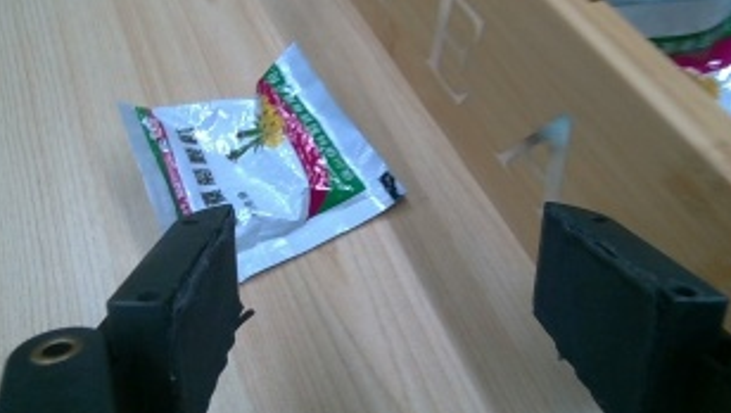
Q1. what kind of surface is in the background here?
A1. It's a light surface with a wood grain.

Q2. For the log: distance between the point at x=698, y=174 and the point at x=423, y=179? [m] Answer in JSON.
A2. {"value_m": 0.093}

Q3. Which object lies further away from the lens, the sachet at x=257, y=167 or the point at x=698, y=174? Answer in JSON.
A3. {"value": "sachet at x=257, y=167"}

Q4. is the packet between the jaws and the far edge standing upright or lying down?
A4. It's lying down.

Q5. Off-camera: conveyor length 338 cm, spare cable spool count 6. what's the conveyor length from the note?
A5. 338 cm

Q6. Of the point at x=423, y=179 and the point at x=608, y=70, which has the smaller depth? Answer in JSON.
A6. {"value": "point at x=608, y=70"}

Q7. The point at x=172, y=24 or the wooden box at x=575, y=105, farther from camera? Answer in JSON.
A7. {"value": "point at x=172, y=24"}

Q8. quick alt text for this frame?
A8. Gripper above a shiny packet beside a wooden box

